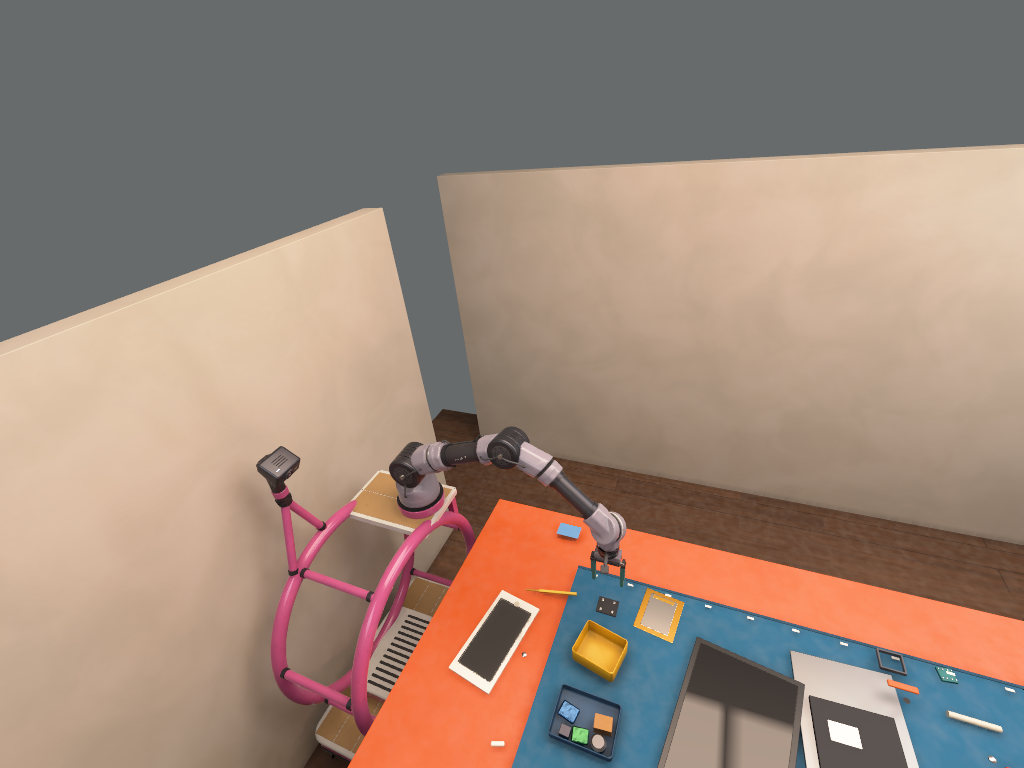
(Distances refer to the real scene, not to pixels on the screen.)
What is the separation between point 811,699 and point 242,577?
5.837ft

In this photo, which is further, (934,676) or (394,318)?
(394,318)

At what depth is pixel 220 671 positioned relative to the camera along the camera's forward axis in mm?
1545

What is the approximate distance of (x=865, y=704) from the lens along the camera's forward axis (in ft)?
4.300

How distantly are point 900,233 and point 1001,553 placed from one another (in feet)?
6.065

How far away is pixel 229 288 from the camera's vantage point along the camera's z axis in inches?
55.60

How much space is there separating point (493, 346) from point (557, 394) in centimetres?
53.8

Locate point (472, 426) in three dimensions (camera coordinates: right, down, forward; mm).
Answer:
(-328, 353, 3910)

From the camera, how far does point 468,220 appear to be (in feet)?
9.041

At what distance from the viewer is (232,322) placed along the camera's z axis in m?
1.435

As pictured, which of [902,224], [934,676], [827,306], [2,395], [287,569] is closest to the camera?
[2,395]

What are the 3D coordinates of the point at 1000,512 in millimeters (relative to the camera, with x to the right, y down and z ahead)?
(2556, 672, 2465)

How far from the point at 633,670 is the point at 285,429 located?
1399 millimetres

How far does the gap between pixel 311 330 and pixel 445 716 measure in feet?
4.408

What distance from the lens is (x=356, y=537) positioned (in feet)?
6.913

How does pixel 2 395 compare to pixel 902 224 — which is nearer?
pixel 2 395

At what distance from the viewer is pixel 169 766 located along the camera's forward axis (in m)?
1.422

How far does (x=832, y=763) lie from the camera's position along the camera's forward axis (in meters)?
1.199

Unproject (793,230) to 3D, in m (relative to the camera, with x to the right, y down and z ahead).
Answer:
(1.293, -0.705, 2.163)

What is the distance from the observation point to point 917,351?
2226mm

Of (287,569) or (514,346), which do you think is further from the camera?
(514,346)

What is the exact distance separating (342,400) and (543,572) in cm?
104.8

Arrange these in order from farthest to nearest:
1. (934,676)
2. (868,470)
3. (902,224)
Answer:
(868,470) > (902,224) > (934,676)
